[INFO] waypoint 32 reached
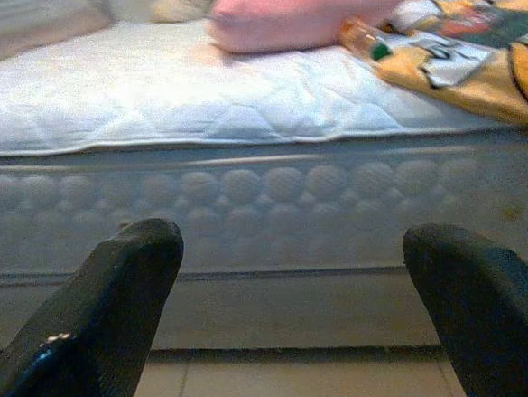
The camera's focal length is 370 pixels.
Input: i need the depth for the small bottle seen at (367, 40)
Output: 623 mm
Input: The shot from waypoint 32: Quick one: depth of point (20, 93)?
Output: 634 mm
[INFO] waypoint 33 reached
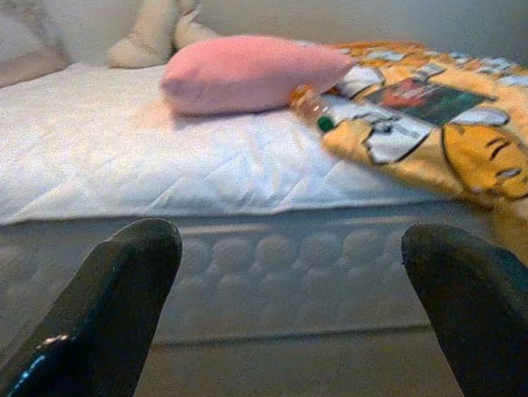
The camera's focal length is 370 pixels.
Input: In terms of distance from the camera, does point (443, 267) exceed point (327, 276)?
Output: Nope
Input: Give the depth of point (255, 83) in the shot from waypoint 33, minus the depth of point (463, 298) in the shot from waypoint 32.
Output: 609 mm
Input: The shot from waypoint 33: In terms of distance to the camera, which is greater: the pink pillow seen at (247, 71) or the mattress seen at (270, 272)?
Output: The pink pillow
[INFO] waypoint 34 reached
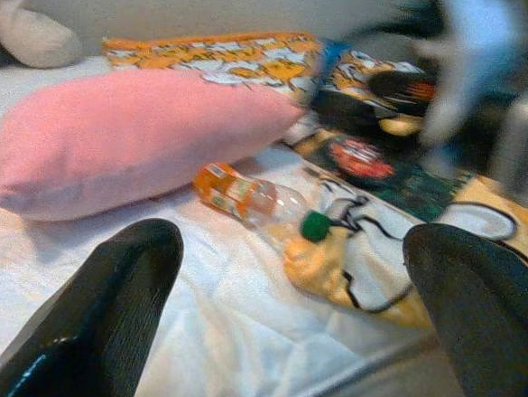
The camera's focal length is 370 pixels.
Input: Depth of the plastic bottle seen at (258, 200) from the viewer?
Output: 423 mm
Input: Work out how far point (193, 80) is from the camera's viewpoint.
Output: 498 mm
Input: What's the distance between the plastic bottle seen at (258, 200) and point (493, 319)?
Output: 359 mm
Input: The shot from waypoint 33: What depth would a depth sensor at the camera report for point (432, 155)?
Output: 511 mm
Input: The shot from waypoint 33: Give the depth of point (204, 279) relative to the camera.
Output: 556 mm
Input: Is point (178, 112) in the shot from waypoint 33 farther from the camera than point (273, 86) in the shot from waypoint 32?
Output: Yep
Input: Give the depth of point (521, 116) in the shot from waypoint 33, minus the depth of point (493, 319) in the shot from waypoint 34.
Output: 460 mm
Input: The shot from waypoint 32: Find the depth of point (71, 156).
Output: 556 mm
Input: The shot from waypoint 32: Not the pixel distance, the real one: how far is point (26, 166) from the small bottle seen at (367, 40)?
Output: 586 mm
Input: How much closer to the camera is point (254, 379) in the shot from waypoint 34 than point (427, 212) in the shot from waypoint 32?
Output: 234 mm
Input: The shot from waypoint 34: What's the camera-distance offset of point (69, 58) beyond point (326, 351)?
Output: 707 mm
